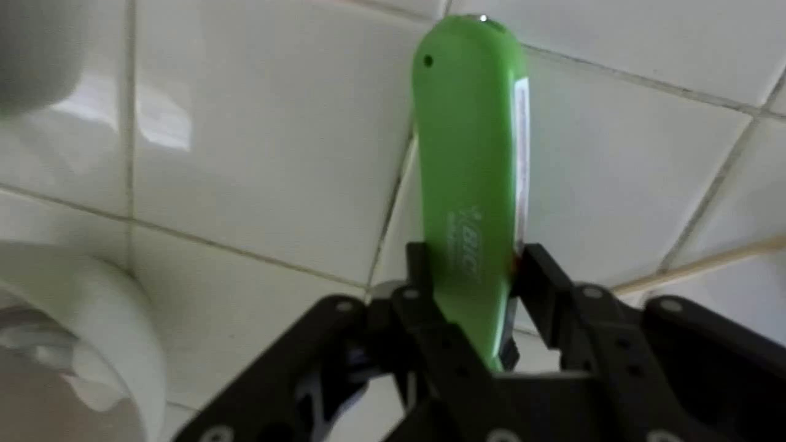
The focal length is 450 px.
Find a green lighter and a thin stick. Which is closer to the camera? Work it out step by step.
Green lighter: pixel (467, 134), depth ≈ 14.1 cm
Thin stick: pixel (699, 269), depth ≈ 18.4 cm
Compare the depths: 14.1 < 18.4
Closer: green lighter
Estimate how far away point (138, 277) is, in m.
0.218
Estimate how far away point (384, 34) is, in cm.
15.8
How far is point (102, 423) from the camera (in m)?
0.217
